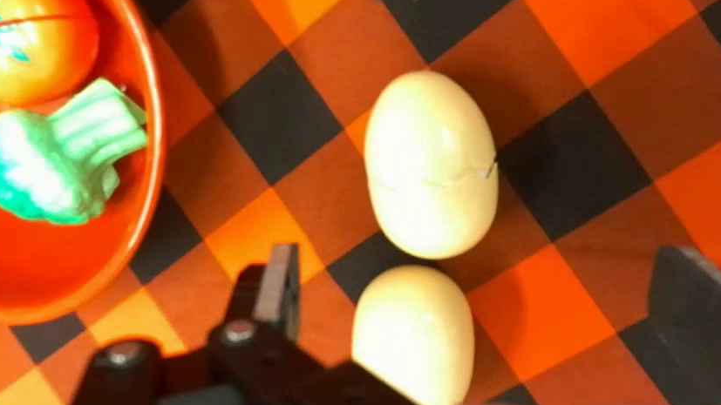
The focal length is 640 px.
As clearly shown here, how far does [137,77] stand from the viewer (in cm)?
26.8

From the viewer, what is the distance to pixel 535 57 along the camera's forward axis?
0.744ft

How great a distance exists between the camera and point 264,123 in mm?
260

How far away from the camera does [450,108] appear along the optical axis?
196 millimetres

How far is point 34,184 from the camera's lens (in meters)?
0.232

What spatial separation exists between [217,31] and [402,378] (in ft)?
0.501

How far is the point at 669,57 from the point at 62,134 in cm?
22.0

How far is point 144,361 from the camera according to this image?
0.105 meters

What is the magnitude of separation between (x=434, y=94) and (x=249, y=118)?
94 mm

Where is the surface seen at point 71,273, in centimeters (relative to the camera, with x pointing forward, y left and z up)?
(25.5, 11.6, -2.9)

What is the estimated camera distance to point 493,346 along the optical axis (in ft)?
0.836

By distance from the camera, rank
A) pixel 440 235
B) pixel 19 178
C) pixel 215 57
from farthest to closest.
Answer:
1. pixel 215 57
2. pixel 19 178
3. pixel 440 235

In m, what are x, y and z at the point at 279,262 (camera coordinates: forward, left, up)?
(0.144, 0.018, -0.014)

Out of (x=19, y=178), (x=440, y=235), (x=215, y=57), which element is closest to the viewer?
(x=440, y=235)

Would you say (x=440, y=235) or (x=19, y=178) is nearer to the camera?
(x=440, y=235)

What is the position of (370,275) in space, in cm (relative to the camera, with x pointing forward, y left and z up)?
(26.2, -0.4, -3.0)

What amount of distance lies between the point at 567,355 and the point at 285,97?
0.490 feet

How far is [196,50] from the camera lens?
10.27 inches

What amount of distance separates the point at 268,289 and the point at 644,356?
0.556ft

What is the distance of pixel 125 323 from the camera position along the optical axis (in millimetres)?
300

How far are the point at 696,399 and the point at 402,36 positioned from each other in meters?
0.173

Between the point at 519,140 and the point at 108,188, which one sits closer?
the point at 519,140

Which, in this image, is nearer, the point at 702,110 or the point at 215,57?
the point at 702,110
